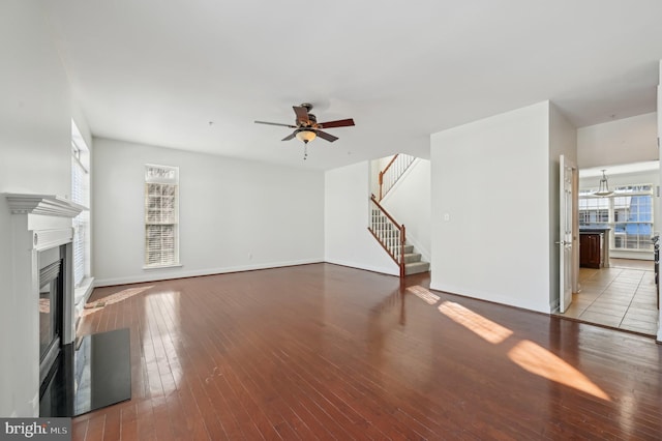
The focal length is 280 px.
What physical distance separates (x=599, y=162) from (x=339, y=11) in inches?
207

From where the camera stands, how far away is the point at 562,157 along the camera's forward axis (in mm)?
3855

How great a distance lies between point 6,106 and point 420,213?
24.4ft

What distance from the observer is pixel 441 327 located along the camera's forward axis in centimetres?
343

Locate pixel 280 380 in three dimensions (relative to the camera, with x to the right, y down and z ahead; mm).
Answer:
(-415, 1322, 2322)

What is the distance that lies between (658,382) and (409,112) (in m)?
3.77

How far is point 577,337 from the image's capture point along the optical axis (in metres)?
3.11

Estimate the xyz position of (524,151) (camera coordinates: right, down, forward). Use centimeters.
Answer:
(278, -99, 403)

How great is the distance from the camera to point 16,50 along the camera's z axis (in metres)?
1.74

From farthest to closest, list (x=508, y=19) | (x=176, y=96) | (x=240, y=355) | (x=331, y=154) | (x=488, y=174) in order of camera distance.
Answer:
1. (x=331, y=154)
2. (x=488, y=174)
3. (x=176, y=96)
4. (x=240, y=355)
5. (x=508, y=19)

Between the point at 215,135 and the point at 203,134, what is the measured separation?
0.70 feet

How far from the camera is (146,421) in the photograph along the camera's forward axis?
1.84 metres

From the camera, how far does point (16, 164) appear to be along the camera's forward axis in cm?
174

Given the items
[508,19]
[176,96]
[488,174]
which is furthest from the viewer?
[488,174]

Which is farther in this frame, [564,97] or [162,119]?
[162,119]

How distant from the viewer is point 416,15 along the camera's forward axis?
7.27 ft

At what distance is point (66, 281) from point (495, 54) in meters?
4.98

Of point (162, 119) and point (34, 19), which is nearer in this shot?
point (34, 19)

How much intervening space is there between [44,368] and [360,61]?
399cm

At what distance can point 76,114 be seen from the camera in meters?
3.67

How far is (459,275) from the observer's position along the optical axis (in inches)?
189

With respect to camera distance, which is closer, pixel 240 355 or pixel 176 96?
pixel 240 355

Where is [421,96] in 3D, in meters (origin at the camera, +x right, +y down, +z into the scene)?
(1.17, -1.60, 3.64)
